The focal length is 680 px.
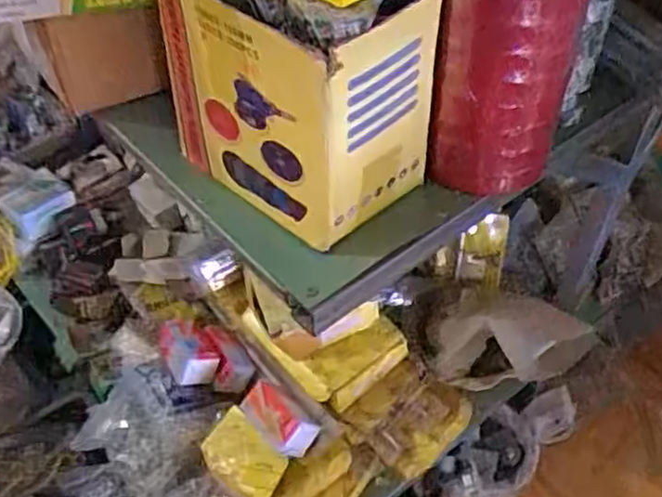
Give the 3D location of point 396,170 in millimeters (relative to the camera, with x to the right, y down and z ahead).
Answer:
(52, -61, 533)

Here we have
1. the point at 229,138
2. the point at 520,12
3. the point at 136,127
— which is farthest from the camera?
the point at 136,127

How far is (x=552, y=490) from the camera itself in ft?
3.70

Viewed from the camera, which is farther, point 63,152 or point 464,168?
point 63,152

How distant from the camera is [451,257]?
43.09 inches

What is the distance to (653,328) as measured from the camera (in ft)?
4.17

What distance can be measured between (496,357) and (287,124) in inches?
25.80

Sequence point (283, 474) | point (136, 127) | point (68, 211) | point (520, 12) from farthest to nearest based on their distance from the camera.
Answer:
1. point (68, 211)
2. point (283, 474)
3. point (136, 127)
4. point (520, 12)

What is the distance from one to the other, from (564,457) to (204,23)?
3.256 feet

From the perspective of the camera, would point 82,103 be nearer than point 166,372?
Yes

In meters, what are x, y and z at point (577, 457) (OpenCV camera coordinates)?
(0.435, 0.370, 1.155)

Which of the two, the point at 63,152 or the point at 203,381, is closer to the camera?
the point at 203,381

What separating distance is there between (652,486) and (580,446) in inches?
5.28

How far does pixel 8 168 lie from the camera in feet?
4.10

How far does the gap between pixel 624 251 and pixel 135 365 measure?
794 millimetres

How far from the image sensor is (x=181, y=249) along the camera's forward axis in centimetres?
113.8

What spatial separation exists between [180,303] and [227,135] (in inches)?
23.74

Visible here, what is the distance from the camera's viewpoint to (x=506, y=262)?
107.1 centimetres

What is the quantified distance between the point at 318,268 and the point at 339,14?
7.51 inches

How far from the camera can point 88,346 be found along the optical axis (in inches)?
43.11

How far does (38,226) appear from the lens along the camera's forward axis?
1171mm

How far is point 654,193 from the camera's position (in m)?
1.14

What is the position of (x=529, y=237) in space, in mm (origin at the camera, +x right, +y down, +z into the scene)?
(331, -19, 1105)
